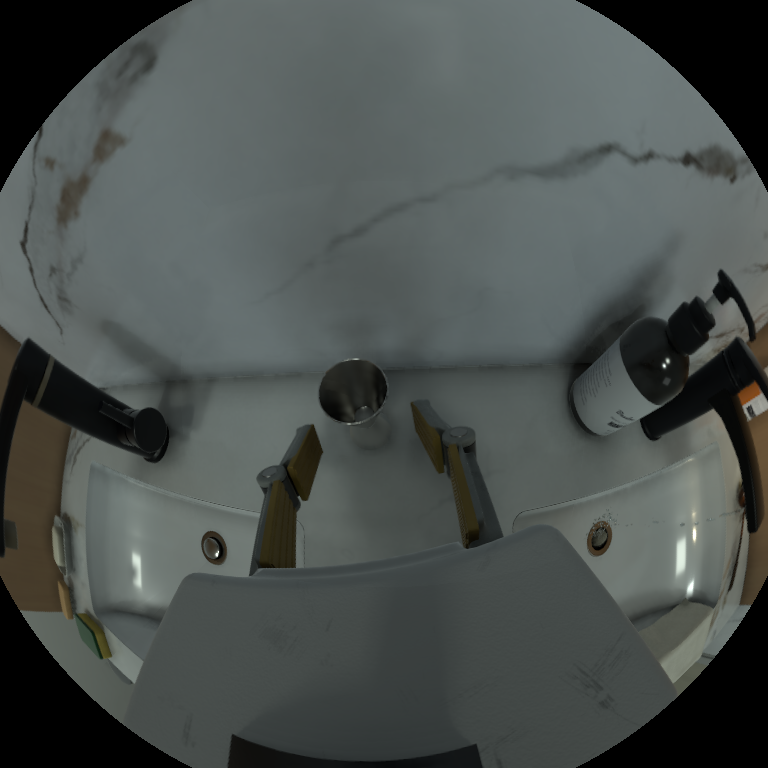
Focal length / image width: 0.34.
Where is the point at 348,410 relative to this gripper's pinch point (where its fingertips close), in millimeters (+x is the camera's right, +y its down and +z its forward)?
(-14, -16, 24)

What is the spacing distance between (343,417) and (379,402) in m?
0.027

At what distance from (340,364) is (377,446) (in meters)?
0.091

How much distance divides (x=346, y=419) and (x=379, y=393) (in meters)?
0.030

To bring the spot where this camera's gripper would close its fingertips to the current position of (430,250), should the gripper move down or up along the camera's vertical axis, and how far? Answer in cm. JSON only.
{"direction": "up", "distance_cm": 11.3}

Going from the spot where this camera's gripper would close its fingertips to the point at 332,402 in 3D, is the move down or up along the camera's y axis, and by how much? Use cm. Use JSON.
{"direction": "up", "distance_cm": 2.4}

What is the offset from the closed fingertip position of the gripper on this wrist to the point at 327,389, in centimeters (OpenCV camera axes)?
(-2.4, -3.3, -0.3)

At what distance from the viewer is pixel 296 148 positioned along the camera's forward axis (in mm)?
76

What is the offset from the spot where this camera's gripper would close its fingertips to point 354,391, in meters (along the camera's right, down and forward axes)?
(-0.009, -0.031, 0.019)

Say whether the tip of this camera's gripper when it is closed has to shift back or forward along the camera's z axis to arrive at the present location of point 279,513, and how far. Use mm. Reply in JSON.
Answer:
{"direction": "back", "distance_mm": 74}

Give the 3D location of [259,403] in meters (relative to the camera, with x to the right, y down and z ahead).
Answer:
(-0.133, 0.021, 0.254)

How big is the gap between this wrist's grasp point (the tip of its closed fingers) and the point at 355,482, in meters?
0.068

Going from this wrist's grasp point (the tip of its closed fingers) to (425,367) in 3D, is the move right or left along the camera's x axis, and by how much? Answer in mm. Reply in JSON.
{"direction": "right", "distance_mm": 54}

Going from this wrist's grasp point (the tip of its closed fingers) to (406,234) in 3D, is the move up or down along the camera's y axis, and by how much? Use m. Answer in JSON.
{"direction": "up", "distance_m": 0.118}

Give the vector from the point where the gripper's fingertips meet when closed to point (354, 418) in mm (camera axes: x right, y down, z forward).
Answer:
(-11, -9, 31)

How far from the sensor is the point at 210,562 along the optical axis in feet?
0.969

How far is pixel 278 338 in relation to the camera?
0.210 metres

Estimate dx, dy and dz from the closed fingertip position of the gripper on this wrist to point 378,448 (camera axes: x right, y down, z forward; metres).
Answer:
(0.007, 0.021, 0.056)

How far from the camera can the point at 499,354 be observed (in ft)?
0.765

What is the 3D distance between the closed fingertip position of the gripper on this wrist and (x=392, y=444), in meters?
0.063
